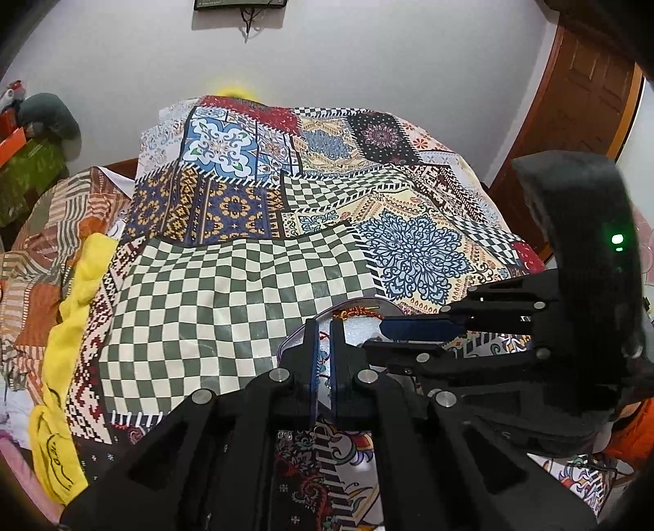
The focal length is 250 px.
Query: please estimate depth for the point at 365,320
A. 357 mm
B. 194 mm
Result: B
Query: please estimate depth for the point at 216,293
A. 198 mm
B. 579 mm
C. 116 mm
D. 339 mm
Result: A
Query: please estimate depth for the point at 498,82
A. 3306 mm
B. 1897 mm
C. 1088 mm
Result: C
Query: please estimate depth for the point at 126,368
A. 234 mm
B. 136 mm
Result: B
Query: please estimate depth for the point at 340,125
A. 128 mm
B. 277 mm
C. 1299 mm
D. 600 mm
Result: D
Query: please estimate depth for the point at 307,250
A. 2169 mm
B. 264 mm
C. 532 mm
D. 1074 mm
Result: B
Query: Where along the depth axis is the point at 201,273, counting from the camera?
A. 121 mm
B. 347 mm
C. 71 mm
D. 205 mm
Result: D
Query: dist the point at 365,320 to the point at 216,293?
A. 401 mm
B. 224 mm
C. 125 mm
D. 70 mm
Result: C
